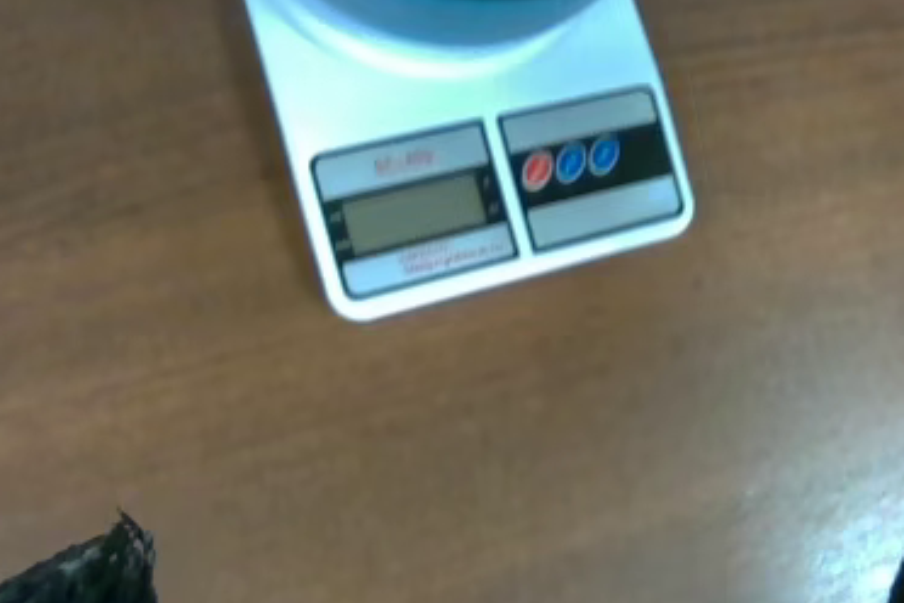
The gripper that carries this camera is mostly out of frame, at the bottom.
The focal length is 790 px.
Query: Align with the white scale at (487,159): left or right?
Result: My answer: left.
Query: What's the along-axis gap between the gripper tips and the white scale at (487,159)?
Result: About 23.0 cm, forward only.
